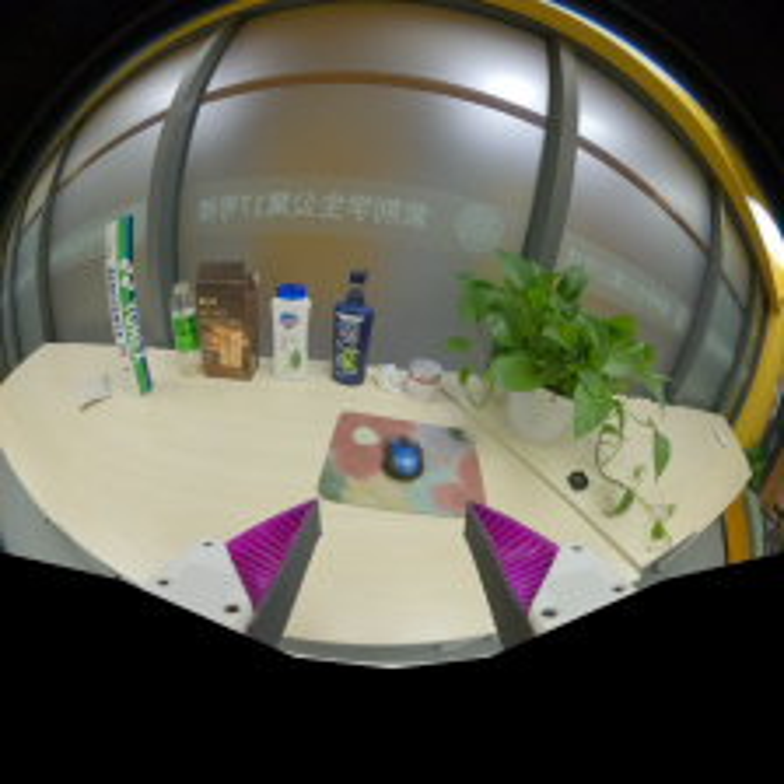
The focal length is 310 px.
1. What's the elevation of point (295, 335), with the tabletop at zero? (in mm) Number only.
109
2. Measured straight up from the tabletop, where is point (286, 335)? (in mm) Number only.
108
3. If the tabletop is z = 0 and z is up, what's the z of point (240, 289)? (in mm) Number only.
204
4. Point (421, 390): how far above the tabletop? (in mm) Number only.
31
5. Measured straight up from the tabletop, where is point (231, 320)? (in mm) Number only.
140
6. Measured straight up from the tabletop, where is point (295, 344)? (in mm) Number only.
89
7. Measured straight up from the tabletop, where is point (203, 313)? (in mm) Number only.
151
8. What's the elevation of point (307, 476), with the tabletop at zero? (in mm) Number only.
0
